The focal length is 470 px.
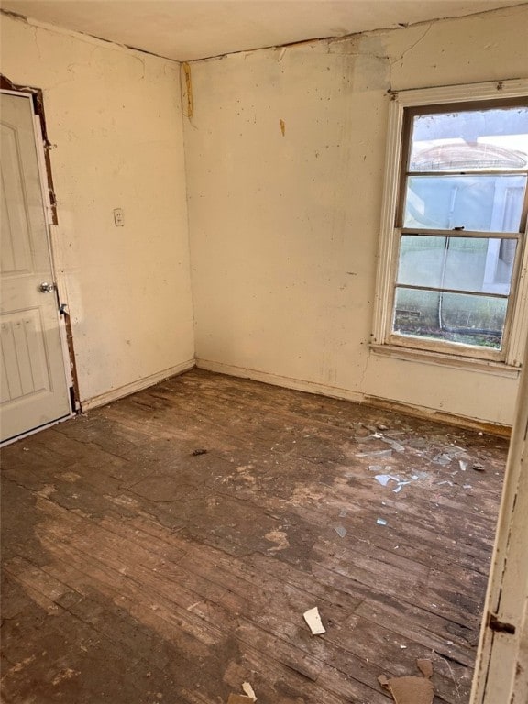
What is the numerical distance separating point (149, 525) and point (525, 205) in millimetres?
2881

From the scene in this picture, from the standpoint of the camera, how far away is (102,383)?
378 cm

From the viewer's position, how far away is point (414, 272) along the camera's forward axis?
340 cm

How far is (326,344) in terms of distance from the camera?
387 centimetres

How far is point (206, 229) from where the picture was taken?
4242mm

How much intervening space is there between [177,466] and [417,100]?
9.18ft

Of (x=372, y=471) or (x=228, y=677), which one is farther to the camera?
(x=372, y=471)

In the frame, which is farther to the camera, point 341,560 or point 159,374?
point 159,374

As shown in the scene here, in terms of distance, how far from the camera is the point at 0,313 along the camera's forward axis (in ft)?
9.82

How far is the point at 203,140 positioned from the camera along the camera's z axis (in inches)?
159

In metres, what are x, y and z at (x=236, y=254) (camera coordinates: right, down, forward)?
(-0.24, -0.86, 4.14)

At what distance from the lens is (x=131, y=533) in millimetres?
2338

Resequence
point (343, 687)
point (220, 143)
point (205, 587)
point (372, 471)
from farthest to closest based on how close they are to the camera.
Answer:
1. point (220, 143)
2. point (372, 471)
3. point (205, 587)
4. point (343, 687)

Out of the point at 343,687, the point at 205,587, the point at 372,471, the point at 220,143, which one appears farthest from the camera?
the point at 220,143

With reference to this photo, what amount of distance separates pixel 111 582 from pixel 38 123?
2.78 metres

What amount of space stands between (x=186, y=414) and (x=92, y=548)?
1.52 m

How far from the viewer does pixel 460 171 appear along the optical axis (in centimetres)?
305

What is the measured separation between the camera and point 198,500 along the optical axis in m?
2.60

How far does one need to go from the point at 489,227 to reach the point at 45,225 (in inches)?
115

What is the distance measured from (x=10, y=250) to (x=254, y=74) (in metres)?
2.25

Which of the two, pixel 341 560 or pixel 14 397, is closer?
pixel 341 560

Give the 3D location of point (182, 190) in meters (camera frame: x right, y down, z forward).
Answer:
(-0.73, -1.45, 4.23)

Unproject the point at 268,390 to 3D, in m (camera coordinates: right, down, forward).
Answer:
(0.04, 0.33, 4.14)
